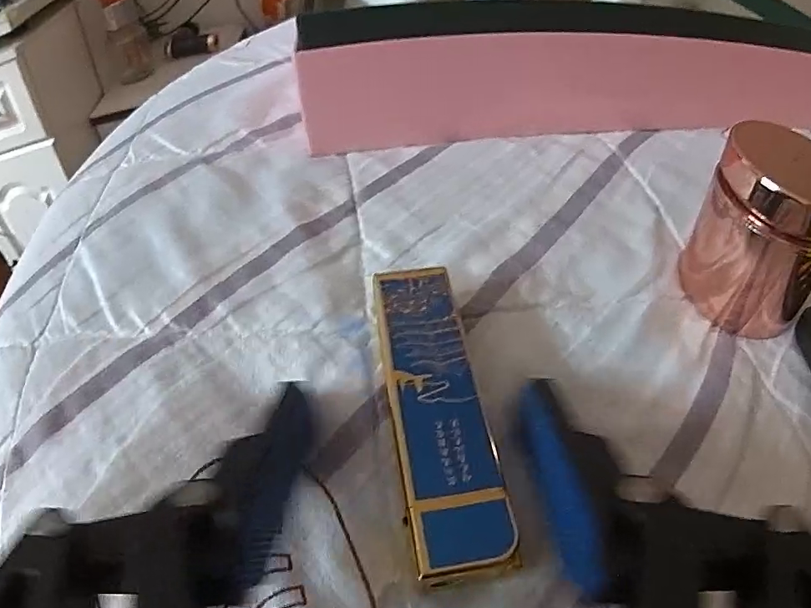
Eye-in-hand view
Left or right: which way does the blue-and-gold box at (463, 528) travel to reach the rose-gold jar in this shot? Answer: right
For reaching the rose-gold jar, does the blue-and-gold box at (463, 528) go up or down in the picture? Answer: up
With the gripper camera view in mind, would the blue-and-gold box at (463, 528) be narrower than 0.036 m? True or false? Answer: true
